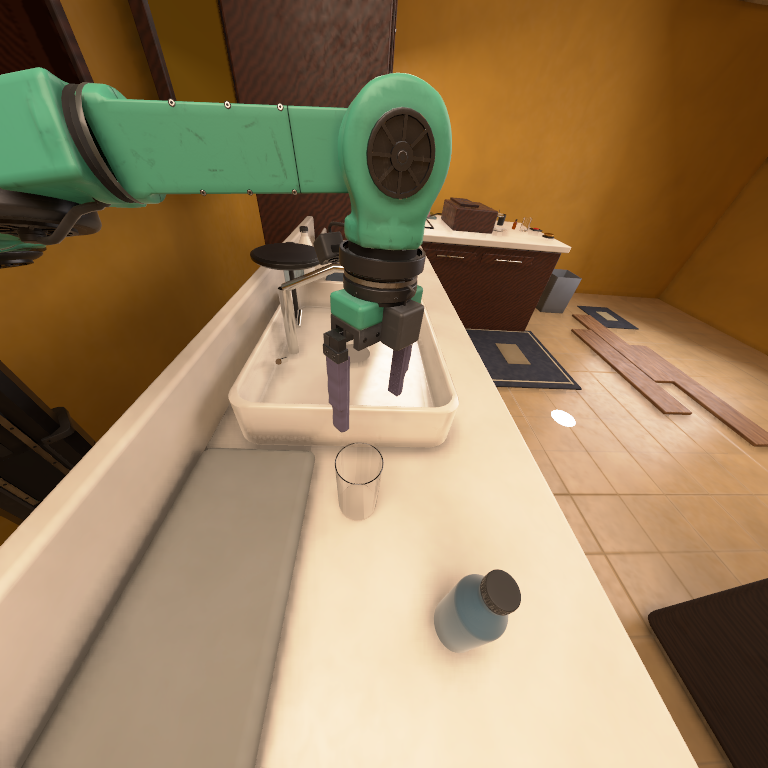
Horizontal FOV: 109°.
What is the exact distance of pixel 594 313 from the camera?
3.562 metres

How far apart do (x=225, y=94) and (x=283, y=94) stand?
46.99 inches

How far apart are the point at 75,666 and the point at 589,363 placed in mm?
3369

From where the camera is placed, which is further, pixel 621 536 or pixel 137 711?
pixel 621 536

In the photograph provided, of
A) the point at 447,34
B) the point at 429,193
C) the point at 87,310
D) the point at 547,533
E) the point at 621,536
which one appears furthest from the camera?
the point at 447,34

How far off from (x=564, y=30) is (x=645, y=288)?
3395 mm

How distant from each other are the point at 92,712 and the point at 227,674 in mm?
128

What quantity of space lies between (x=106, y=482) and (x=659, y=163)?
5.278 metres

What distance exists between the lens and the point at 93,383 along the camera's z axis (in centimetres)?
119.4

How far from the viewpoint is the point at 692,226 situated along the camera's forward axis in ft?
11.842

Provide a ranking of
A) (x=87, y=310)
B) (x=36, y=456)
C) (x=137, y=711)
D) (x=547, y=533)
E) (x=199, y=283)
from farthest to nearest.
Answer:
(x=199, y=283)
(x=87, y=310)
(x=36, y=456)
(x=547, y=533)
(x=137, y=711)

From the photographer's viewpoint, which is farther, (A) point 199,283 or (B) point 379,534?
(A) point 199,283

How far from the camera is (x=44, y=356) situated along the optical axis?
1.006 m

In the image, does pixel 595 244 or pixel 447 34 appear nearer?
pixel 447 34

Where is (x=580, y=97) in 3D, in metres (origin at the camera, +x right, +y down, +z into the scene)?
(2.014, -2.936, 2.772)

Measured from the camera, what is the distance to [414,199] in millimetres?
173

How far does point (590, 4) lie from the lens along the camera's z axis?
2394 millimetres

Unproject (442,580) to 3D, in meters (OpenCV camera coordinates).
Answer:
(0.092, 0.308, 0.424)

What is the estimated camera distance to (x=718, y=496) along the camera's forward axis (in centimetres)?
163.1

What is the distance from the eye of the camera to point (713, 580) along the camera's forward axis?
128.1cm

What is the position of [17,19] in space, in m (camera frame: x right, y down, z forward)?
(-1.077, -1.071, 0.795)

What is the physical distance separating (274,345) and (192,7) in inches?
92.60

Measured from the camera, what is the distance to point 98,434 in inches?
48.23
